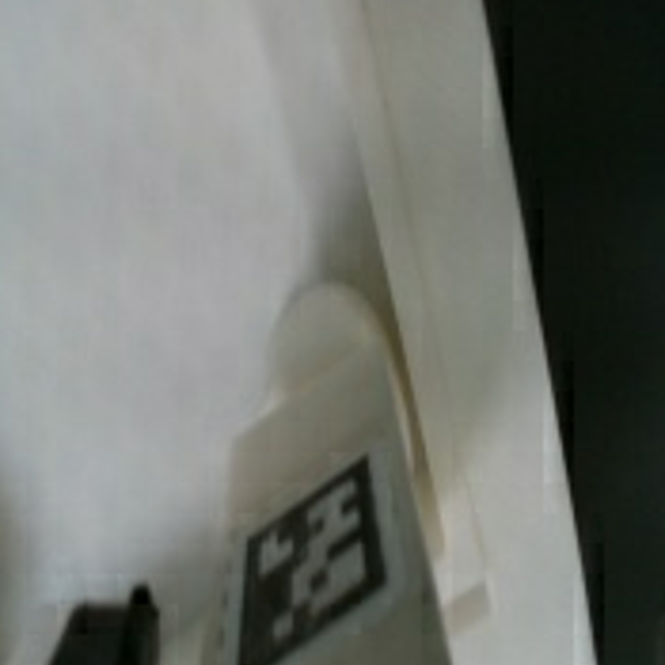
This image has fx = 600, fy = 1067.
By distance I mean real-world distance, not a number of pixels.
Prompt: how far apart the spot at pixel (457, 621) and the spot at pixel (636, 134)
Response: approx. 7.8 cm

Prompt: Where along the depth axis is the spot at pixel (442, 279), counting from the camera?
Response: approx. 11.8 cm

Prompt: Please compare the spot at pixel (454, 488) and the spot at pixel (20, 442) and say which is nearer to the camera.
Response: the spot at pixel (454, 488)

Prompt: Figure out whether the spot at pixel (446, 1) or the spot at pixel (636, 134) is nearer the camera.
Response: the spot at pixel (446, 1)

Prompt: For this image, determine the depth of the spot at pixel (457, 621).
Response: approx. 13.1 cm

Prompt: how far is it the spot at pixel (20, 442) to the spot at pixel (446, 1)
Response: approx. 11.4 cm

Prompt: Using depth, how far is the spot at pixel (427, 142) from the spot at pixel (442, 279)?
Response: approx. 1.6 cm

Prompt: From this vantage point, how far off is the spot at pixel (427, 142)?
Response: approx. 11.4 cm

